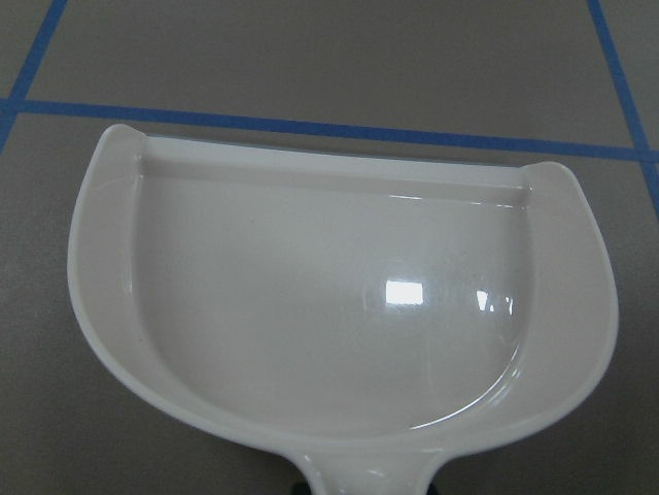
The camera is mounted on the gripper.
- depth reading for point x=161, y=420: 215 millimeters.
- depth order point x=305, y=460 vs point x=376, y=399 - farther: Point x=376, y=399.
- point x=226, y=236 range from camera: 250 millimeters.
- point x=585, y=315 z-depth: 220 millimeters.
- point x=145, y=276 camera depth: 237 millimeters.
- point x=333, y=427 depth from viewpoint: 212 millimeters.
